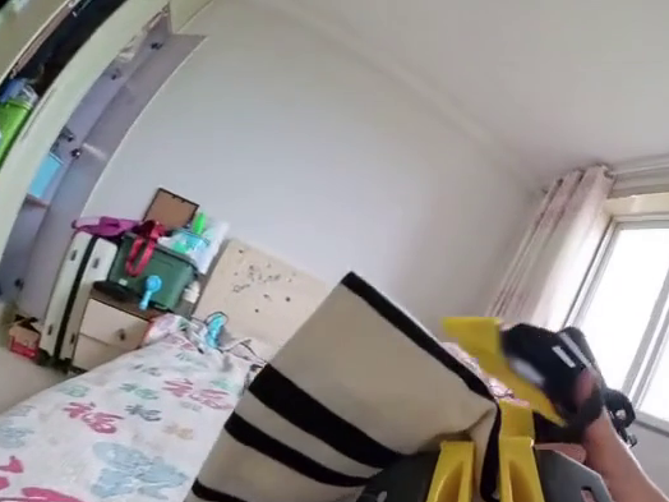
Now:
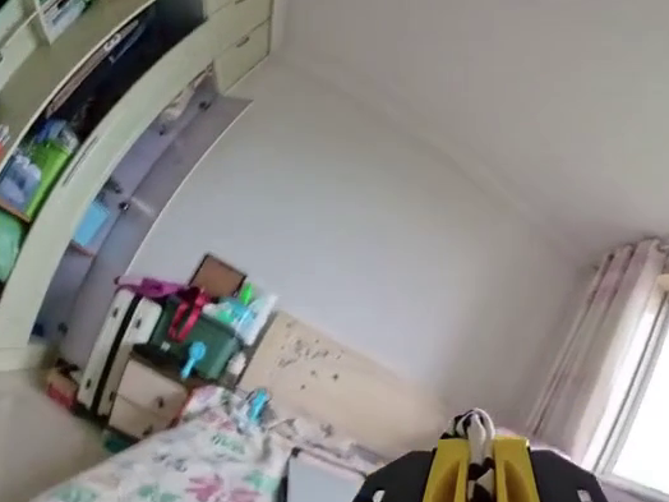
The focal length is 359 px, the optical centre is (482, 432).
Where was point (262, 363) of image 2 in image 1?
[216, 289]
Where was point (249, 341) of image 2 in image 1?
[203, 269]
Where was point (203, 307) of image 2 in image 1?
[158, 239]
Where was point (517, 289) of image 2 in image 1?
[465, 211]
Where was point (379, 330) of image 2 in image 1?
[330, 252]
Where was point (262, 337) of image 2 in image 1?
[215, 265]
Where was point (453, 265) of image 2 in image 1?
[402, 188]
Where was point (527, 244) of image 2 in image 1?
[476, 168]
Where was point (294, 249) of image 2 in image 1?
[245, 178]
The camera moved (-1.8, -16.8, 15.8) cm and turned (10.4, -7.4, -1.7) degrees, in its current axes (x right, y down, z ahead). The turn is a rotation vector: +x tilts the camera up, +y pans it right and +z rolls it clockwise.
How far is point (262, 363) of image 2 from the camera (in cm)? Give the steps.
In image 1: (216, 289)
Lens distortion: too large to triangulate
Estimated depth ≈ 229.2 cm
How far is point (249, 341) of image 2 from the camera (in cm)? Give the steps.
In image 1: (203, 269)
Lens distortion: too large to triangulate
Estimated depth ≈ 218.9 cm
